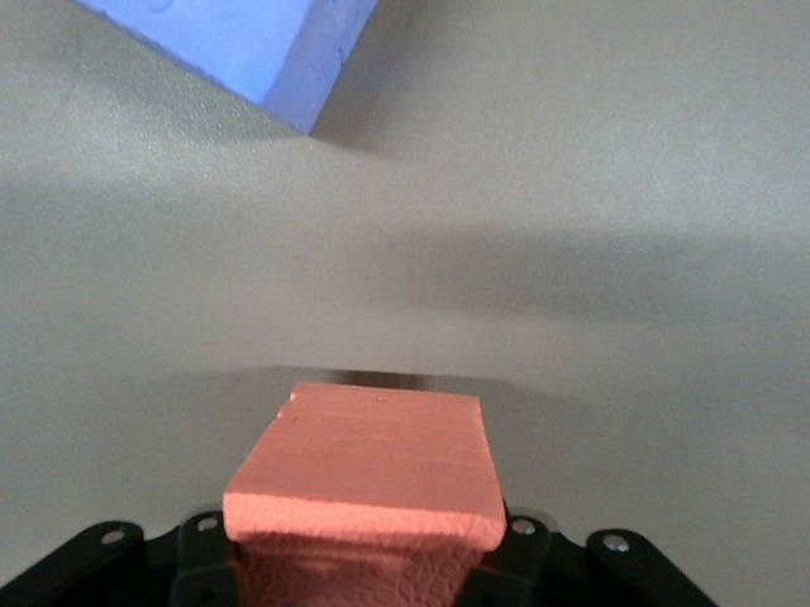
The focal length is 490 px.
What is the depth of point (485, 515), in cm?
10.0
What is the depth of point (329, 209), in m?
0.171
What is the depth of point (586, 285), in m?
0.181
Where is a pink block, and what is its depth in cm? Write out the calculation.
Location: (363, 500)
Edge pixels: (225, 494), (500, 497)
Size in the image = √((500 - 225)² + (497 - 494)²) = 275 px
Physical size ≈ 5.8 cm
Distance = focal length × physical size / size in the image = 490 × 5.8 / 275 = 10.3 cm
